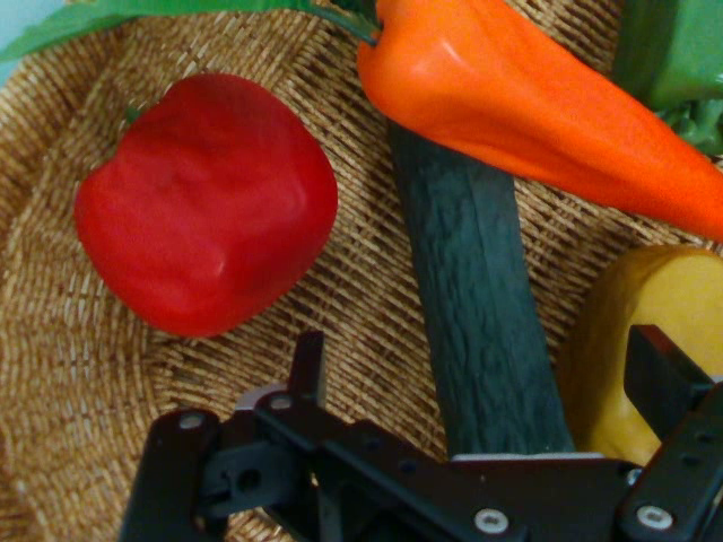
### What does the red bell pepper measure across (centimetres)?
Measured across, the red bell pepper comes to 7.6 cm.

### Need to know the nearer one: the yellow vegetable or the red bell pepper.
Between the red bell pepper and the yellow vegetable, the nearer to the camera turns out to be the red bell pepper.

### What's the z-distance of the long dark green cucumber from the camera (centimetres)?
Relative to the camera, the long dark green cucumber sits at a depth of 20.3 cm.

